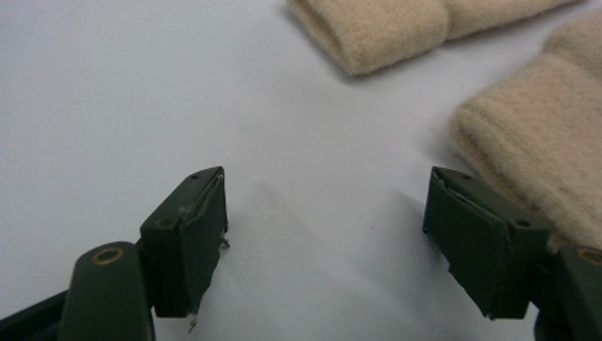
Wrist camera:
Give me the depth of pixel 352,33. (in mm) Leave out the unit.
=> 130
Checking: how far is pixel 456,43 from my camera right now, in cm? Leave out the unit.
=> 15.1
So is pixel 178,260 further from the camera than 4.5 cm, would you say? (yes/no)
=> yes
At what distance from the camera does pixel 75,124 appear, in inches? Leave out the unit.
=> 5.1
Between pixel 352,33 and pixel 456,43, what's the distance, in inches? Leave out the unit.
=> 2.3
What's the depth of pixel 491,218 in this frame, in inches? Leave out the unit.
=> 2.6
